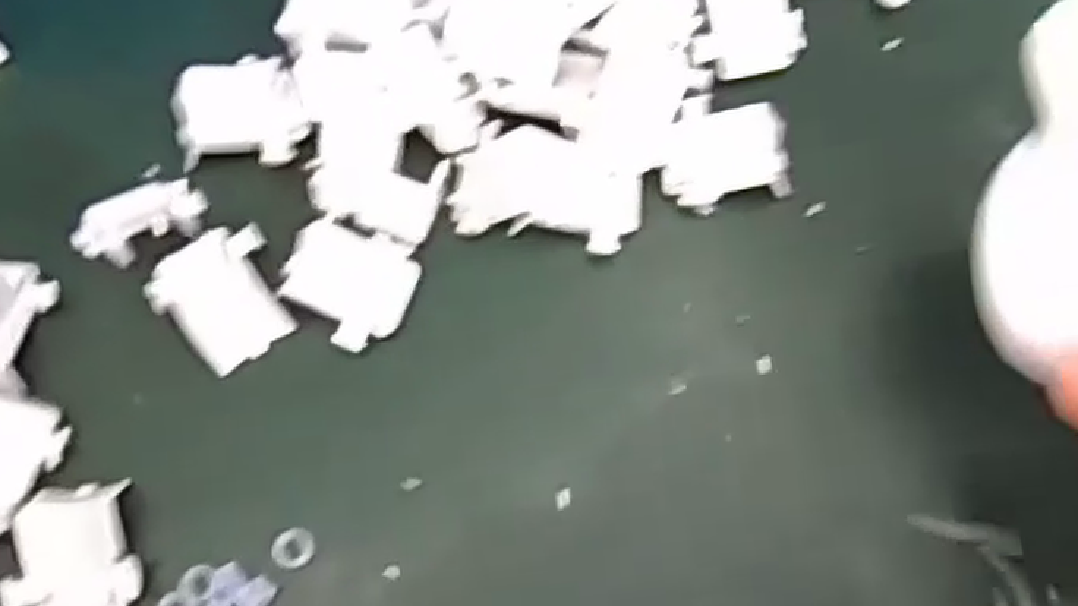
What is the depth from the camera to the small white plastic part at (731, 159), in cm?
29.8
